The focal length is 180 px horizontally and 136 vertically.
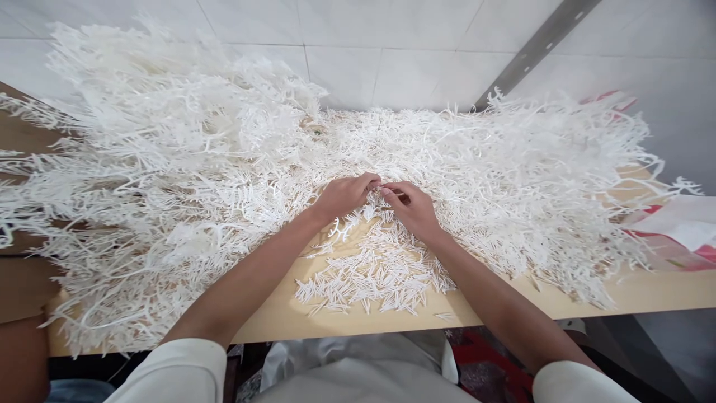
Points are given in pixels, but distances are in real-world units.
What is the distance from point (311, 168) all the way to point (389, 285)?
0.312 metres

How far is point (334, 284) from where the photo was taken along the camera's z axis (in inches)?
10.97

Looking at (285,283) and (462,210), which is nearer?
(285,283)

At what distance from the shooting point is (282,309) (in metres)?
0.264

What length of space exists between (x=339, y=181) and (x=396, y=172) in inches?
5.64

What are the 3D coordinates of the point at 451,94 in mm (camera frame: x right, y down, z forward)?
(251, -355, 441)

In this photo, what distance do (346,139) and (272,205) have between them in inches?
9.64

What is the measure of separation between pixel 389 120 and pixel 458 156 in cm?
21.7

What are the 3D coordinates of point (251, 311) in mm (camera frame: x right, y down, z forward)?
(-130, 192, 235)

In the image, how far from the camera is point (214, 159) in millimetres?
251

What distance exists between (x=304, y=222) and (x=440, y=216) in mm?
250

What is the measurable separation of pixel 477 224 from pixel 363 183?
0.241 m

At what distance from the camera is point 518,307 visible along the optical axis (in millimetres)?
228

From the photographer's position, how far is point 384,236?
1.033 feet

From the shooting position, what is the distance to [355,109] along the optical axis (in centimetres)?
46.2

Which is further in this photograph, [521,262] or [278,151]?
[521,262]

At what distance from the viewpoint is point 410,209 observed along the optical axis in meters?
0.278

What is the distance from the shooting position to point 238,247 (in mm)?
271

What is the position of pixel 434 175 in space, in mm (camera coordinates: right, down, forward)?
(170, -70, 359)

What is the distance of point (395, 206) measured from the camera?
0.288 metres
